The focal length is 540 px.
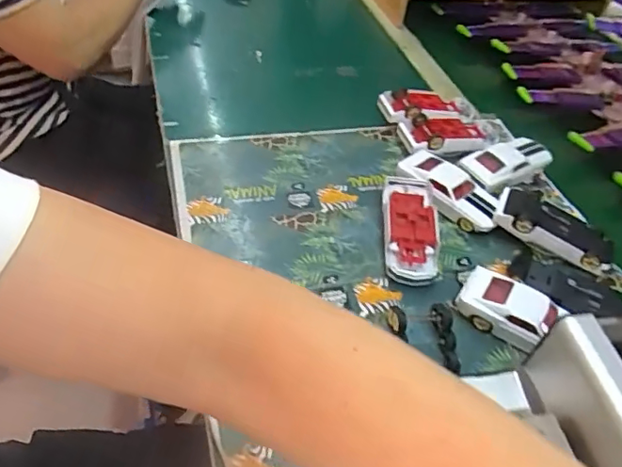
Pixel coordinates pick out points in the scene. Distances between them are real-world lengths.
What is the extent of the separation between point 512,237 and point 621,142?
270 mm

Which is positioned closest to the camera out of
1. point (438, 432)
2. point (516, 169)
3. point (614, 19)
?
point (438, 432)

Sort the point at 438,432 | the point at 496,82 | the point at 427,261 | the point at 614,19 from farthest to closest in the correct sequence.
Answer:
the point at 614,19 → the point at 496,82 → the point at 427,261 → the point at 438,432

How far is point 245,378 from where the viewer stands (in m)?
0.235

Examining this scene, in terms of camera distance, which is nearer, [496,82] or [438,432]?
[438,432]

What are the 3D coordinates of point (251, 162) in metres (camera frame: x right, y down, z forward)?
(-0.073, -0.087, 0.660)

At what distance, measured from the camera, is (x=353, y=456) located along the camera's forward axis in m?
0.236

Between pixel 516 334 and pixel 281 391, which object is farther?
pixel 516 334

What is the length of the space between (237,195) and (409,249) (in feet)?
0.667

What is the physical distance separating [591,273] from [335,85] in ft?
1.446

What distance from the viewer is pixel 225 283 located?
24.3 cm

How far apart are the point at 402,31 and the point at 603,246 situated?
562 mm

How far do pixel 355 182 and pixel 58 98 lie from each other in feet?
1.761

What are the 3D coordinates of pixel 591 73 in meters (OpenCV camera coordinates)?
(0.461, -0.262, 0.884)

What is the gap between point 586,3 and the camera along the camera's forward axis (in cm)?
102.3

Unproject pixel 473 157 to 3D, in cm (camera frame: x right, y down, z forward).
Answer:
(19.8, -9.2, 65.6)

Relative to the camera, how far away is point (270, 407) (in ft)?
0.781

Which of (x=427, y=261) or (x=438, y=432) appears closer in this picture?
(x=438, y=432)

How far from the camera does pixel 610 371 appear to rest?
0.315 metres

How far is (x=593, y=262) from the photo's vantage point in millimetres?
558

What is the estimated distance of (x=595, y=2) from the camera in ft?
3.355

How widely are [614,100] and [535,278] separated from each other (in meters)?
0.430

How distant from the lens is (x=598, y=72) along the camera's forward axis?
0.896 metres
